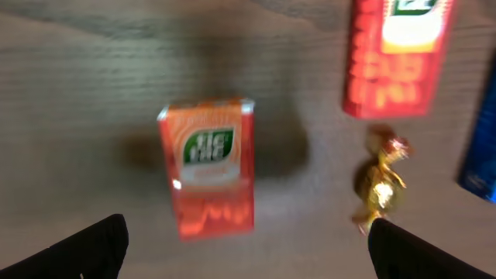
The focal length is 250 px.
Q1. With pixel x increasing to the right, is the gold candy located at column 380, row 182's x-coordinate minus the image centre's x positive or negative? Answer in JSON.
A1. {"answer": "positive"}

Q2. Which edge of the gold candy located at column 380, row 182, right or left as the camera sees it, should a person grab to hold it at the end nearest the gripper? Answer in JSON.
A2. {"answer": "left"}

